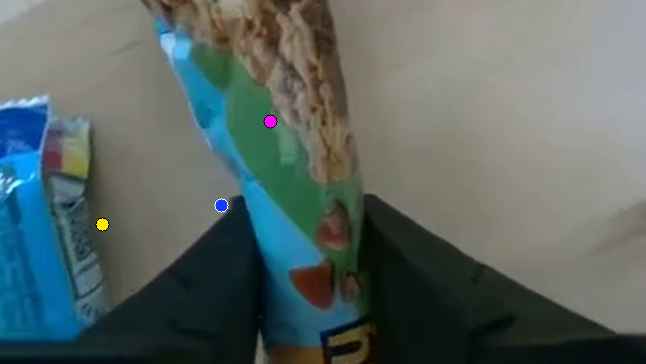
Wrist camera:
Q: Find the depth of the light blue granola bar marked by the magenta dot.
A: Approximately 7.8 cm
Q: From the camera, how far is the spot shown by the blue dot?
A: Approximately 11.2 cm
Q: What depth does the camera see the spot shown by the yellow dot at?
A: Approximately 11.2 cm
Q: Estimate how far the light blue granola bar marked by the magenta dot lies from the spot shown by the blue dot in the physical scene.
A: Approximately 3.8 cm
